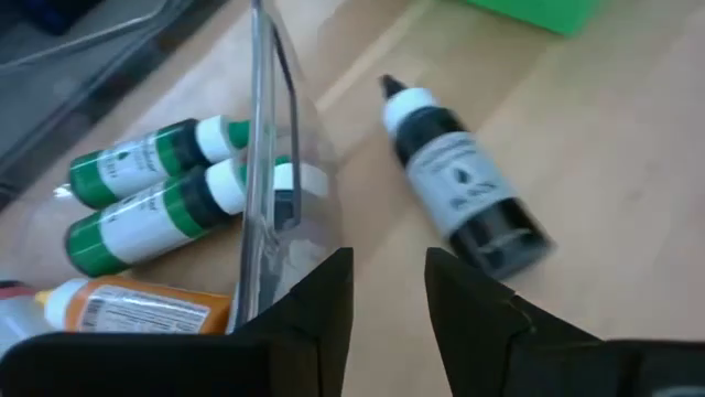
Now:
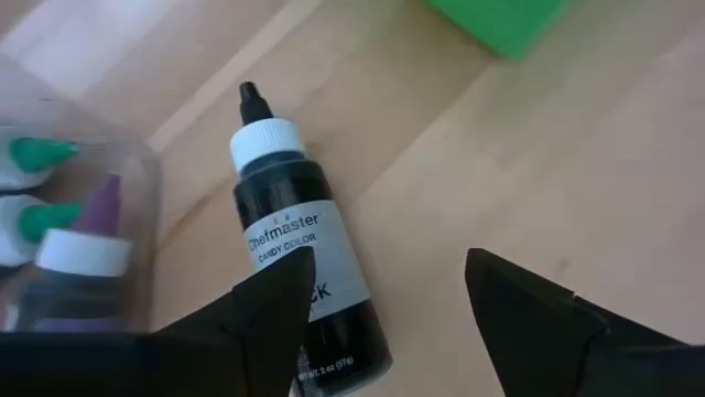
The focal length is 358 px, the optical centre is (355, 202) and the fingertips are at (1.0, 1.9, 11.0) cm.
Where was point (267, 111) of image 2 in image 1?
[402, 86]
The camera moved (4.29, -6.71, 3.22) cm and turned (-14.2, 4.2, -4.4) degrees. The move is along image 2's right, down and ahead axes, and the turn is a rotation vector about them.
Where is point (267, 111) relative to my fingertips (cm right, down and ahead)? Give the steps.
Same point in image 1: (402, 86)
Lens distortion: small
With the camera's turn undone = (402, 86) rotated by (14.2, -4.2, 4.4) degrees = (393, -18)
Parallax in y = -18 - 111 = -129 px
Pixels from centre = -18 - 202 = -220 px
Depth = (focal length * move down - pixels from centre * move ahead) / parallax = (358 * (-6.71) - (-220) * 3.22) / (-129) = (-2402.18 - (-708.4)) / (-129) = -1693.78 / (-129) = 13.1 cm
Right of the camera = (x - centre x) * depth / focal length = (267 - 355) * 13.1 / 358 = -3.2 cm
Down from the camera = (y - centre y) * depth / focal length = (111 - 202) * 13.1 / 358 = -3.3 cm
From the fingertips = (right, down, depth) - fingertips = (-3.2, -3.3, 13.1) - (1.0, 1.9, 11.0) = (-4.2, -5.2, 2.1) cm
Between the fingers? no
